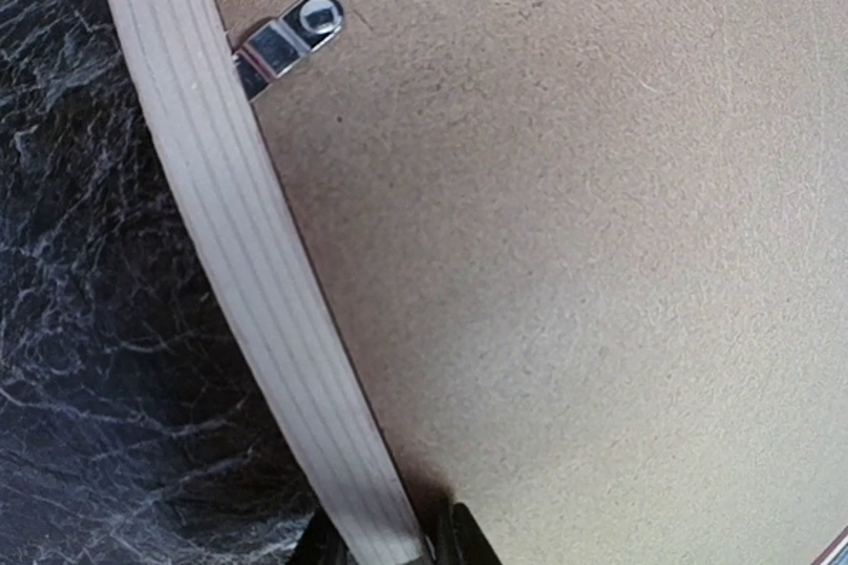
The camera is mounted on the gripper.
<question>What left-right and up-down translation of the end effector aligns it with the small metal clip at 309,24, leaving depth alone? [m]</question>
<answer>0.015 left, 0.094 up</answer>
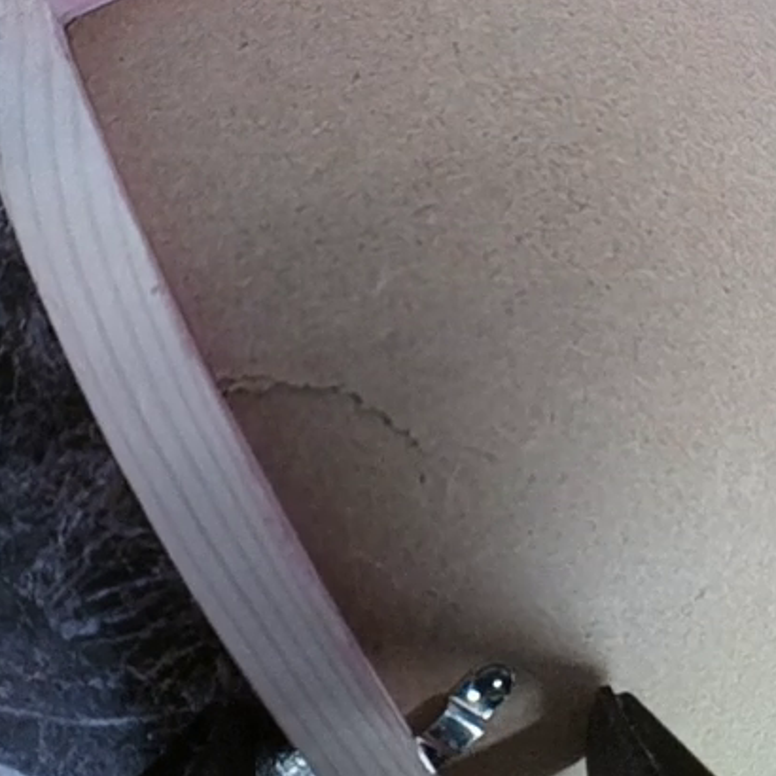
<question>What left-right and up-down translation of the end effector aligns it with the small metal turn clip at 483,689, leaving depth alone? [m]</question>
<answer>0.010 right, 0.003 up</answer>
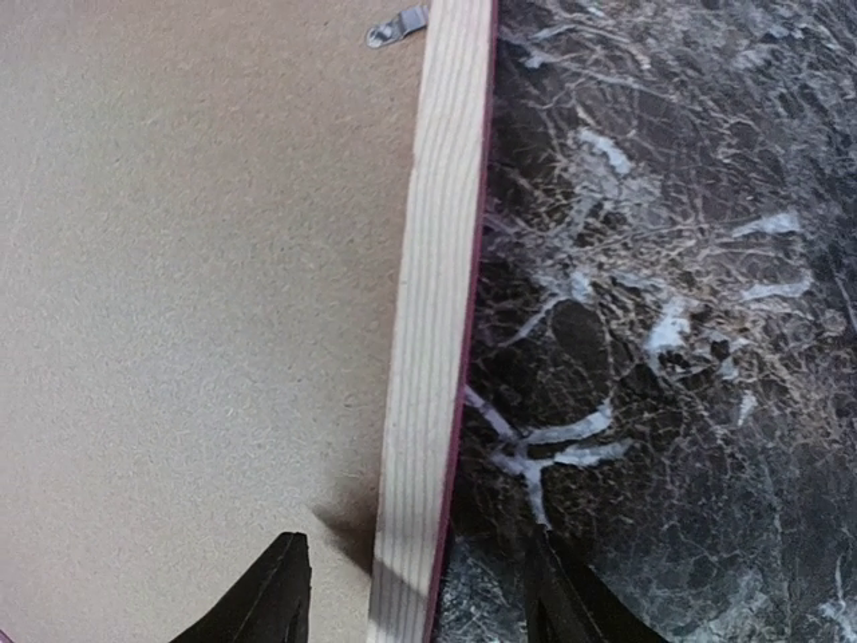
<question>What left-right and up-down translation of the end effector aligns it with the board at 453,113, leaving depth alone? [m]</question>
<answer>0.008 right, 0.088 up</answer>
